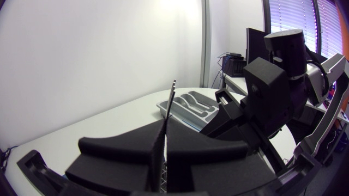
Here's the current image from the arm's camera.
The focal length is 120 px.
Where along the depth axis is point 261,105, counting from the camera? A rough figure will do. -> 10 cm
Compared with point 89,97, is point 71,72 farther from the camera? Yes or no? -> no
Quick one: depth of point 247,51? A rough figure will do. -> 95 cm
